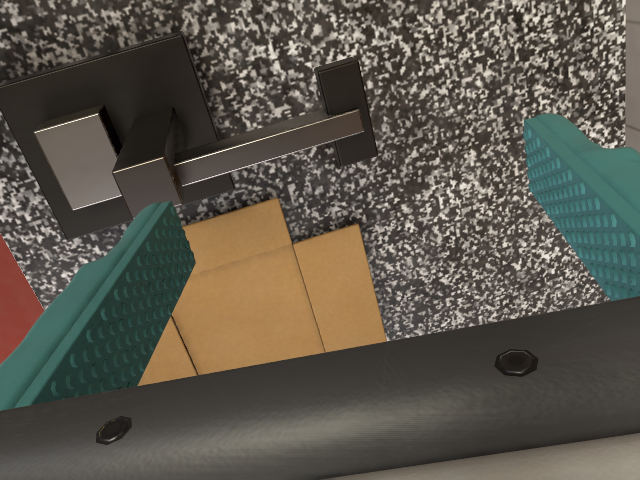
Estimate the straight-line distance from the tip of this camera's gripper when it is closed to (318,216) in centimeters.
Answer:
48.3

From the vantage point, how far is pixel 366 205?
67.3cm

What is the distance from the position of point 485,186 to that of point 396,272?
0.487ft

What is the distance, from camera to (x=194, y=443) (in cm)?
6.8

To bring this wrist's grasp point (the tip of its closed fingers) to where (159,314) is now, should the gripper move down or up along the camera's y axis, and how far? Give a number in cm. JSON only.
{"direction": "down", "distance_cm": 3.5}

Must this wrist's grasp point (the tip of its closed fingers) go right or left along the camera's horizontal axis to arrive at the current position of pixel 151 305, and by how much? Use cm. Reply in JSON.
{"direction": "left", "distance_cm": 5.5}

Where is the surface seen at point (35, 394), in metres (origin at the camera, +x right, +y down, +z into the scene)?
(-0.052, 0.028, 0.107)

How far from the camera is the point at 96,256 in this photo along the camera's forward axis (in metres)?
0.639

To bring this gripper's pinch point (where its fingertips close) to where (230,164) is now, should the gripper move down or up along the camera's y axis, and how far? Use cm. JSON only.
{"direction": "up", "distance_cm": 4.5}

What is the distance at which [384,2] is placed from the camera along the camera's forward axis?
1.905 feet

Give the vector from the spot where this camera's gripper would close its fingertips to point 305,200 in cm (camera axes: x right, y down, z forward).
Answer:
(-2.5, -3.1, 47.1)

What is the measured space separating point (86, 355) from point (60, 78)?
47.8cm

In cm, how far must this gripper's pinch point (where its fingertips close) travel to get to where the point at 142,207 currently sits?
28.1

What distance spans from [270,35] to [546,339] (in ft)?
1.818

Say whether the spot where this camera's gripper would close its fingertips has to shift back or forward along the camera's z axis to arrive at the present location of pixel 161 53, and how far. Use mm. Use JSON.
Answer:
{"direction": "forward", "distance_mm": 350}

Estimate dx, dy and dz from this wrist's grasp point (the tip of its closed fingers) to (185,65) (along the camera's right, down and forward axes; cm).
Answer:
(-13.5, -14.9, 35.8)

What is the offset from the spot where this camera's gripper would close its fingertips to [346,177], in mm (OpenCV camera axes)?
(21, -56, 469)

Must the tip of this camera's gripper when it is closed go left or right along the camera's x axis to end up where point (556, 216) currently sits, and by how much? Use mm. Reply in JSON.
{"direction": "right", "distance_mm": 55}

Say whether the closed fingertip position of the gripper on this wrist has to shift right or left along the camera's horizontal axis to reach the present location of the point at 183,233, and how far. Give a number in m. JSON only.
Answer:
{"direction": "left", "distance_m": 0.054}

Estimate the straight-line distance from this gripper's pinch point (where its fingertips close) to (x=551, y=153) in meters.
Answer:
0.063
